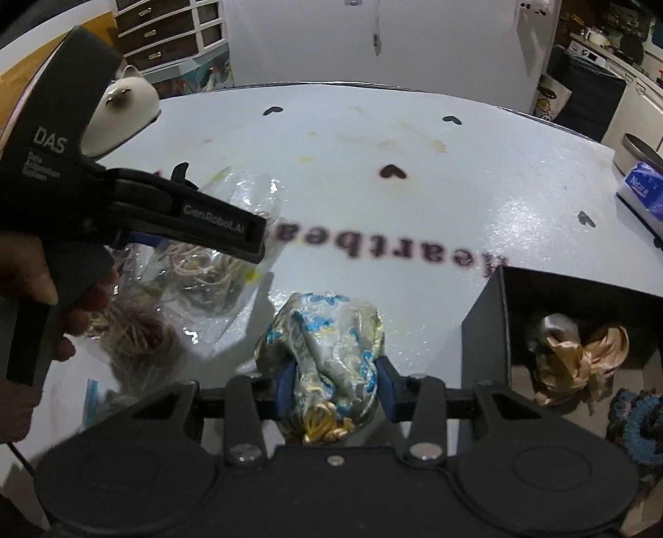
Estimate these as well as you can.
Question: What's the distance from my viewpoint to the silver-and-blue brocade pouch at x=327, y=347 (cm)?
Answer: 12.3 cm

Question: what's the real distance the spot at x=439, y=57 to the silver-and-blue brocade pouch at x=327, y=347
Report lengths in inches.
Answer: 42.5 in

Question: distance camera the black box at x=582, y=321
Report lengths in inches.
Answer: 6.5 in

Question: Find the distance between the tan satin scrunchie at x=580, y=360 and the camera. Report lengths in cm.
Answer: 14.2 cm

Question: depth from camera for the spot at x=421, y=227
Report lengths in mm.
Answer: 254 mm

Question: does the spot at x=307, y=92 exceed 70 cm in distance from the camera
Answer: no

